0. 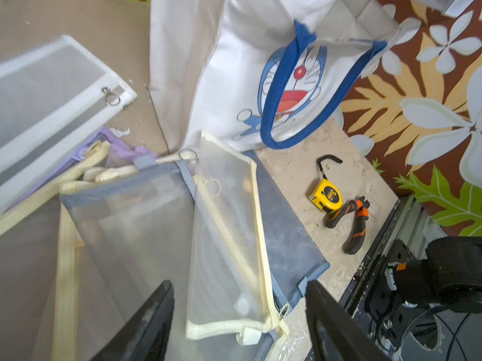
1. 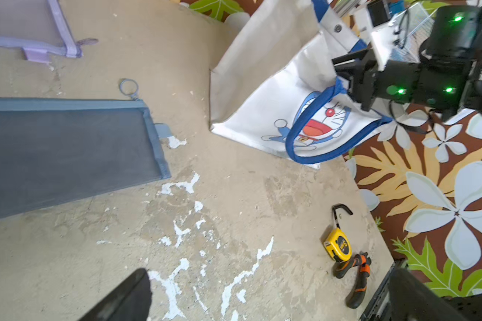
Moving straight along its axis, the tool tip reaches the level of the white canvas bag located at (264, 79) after 0.315m.
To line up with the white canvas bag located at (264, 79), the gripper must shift left.
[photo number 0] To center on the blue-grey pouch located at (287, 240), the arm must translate right.
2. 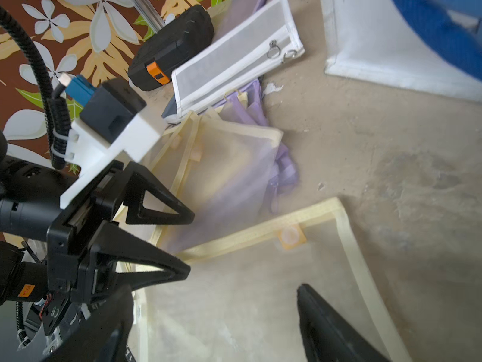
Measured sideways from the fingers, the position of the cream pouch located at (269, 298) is 0.050m right.
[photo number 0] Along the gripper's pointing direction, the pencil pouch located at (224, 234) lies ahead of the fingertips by 0.135m.
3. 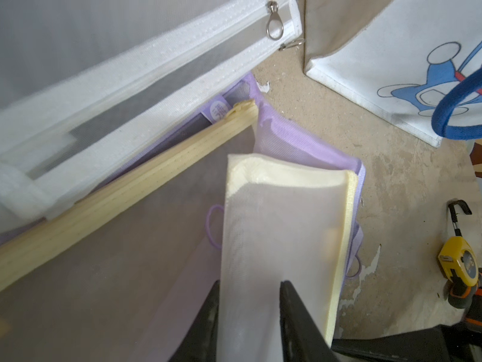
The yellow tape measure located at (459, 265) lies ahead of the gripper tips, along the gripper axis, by 0.131m.
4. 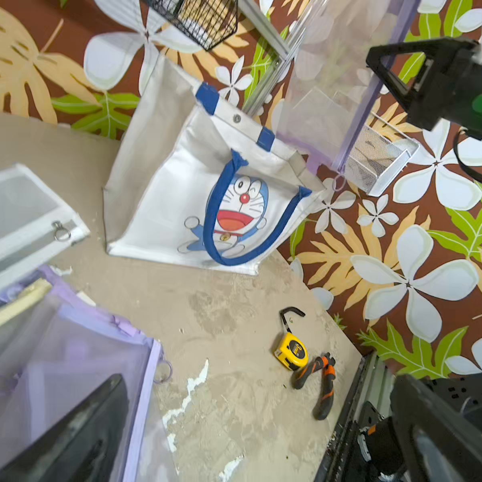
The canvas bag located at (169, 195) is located 0.323m from the end effector's fingertips.
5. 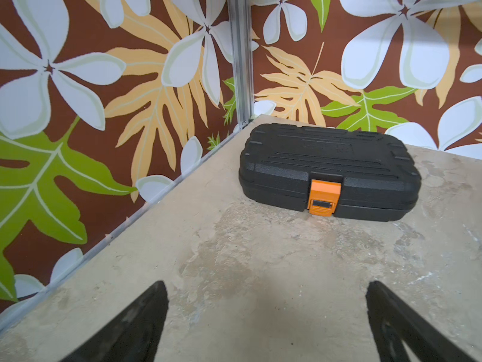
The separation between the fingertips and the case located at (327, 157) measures 0.217m.
